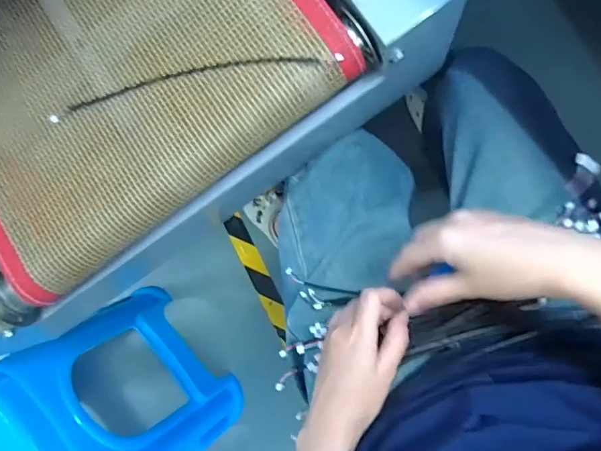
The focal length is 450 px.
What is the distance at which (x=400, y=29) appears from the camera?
361 millimetres

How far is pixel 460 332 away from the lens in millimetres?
407

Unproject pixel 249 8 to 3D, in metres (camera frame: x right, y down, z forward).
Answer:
(-0.046, -0.199, 0.399)

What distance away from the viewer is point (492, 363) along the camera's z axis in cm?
38.3

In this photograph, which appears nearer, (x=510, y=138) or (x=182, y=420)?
(x=510, y=138)

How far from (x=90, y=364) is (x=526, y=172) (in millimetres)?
878

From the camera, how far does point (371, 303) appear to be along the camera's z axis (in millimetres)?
360

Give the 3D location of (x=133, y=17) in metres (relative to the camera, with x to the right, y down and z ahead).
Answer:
(-0.163, -0.204, 0.429)

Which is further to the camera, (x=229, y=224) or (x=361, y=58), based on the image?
(x=229, y=224)

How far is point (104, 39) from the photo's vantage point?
43.2 cm

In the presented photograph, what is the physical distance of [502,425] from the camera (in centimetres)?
32.1

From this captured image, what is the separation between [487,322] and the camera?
1.318 ft

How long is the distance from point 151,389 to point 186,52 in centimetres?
85.8

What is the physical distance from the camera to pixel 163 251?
1.030m

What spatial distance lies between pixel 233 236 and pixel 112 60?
591mm

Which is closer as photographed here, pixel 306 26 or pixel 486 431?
pixel 486 431

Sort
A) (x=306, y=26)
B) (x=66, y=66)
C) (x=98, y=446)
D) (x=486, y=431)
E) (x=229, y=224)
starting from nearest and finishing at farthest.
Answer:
(x=486, y=431), (x=306, y=26), (x=66, y=66), (x=98, y=446), (x=229, y=224)

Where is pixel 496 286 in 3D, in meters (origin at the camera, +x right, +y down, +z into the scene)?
(0.129, 0.040, 0.292)

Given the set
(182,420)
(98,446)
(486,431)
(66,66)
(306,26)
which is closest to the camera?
(486,431)

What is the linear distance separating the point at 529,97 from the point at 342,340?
0.336 m

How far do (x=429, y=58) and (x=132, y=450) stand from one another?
0.721 m

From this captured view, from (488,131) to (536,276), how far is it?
9.16 inches

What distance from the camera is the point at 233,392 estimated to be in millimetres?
964
